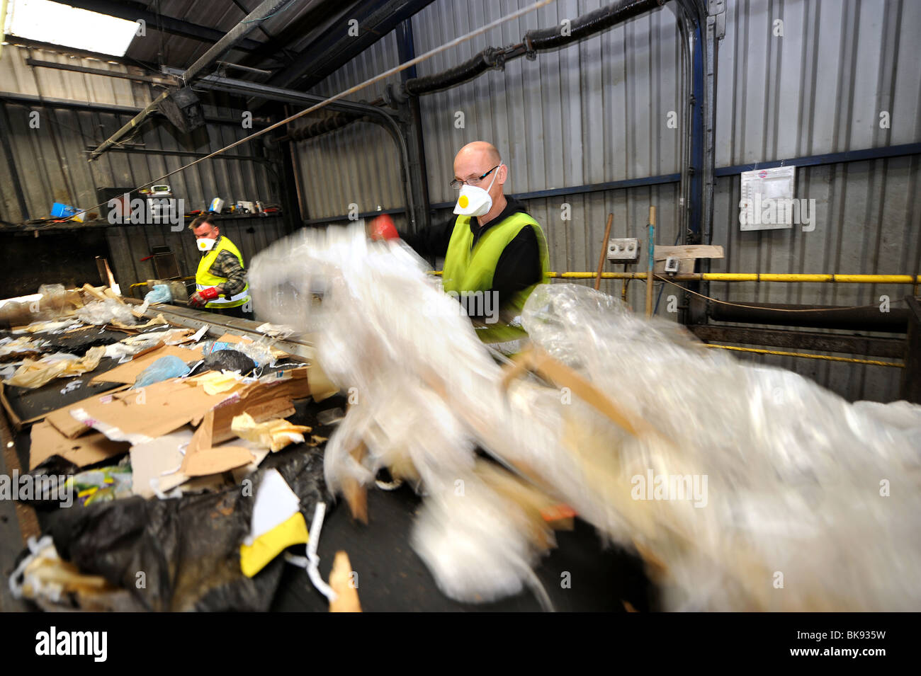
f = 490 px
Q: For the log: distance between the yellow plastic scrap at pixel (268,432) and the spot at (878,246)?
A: About 12.8 ft
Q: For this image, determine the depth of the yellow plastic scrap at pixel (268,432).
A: About 4.5 ft
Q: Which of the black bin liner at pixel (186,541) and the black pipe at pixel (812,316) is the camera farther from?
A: The black pipe
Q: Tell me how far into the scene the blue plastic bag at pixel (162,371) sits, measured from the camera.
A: About 6.1 ft
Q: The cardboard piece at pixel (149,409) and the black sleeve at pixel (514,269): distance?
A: About 4.5 ft
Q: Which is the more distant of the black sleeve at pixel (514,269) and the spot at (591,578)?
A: The black sleeve at pixel (514,269)
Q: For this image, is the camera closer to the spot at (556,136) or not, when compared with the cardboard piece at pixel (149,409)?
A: No
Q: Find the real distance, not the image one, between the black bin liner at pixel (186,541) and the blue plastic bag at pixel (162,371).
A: About 3.6 ft
